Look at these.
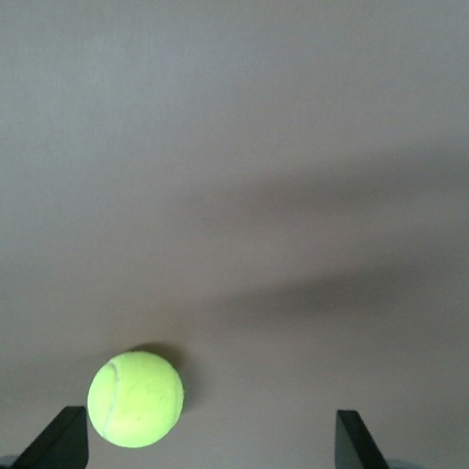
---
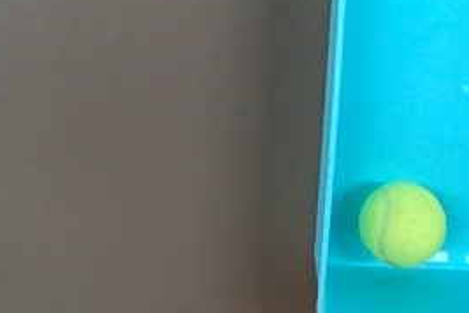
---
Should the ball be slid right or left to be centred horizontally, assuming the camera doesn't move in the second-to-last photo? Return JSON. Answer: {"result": "right"}
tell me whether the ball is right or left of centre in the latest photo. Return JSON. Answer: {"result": "right"}
